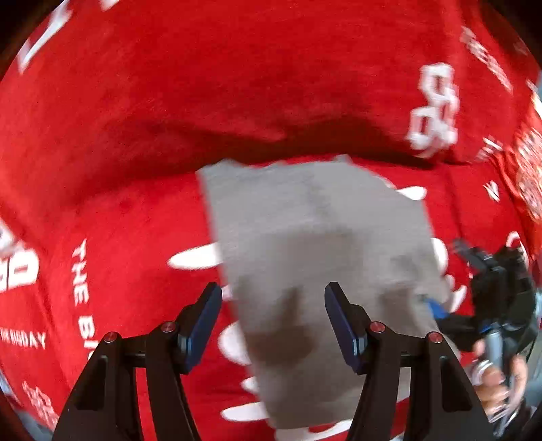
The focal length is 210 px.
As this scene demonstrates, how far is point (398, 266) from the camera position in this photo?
221 mm

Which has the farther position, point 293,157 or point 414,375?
point 293,157

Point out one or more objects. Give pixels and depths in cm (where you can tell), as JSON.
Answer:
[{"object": "grey cloth", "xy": [322, 244], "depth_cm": 23.4}, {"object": "red blanket", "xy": [135, 101]}]

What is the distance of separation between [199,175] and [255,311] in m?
0.177

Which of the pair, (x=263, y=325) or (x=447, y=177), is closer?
(x=263, y=325)

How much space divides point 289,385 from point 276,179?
0.239 metres

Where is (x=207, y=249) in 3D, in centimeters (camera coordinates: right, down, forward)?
(-7.1, 2.1, 22.9)

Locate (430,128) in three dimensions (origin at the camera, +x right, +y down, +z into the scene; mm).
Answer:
(234, -151, 214)

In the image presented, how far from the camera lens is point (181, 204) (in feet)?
0.789

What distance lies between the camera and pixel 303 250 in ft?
0.758

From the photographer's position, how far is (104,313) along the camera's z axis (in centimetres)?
19.7

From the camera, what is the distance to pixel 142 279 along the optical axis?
21.3 cm

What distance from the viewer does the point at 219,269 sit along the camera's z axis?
8.78 inches

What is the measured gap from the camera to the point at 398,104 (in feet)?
0.604

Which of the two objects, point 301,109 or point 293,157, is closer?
point 301,109

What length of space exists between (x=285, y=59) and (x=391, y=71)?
11.8cm

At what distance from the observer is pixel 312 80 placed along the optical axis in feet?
0.515

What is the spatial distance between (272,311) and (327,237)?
102mm
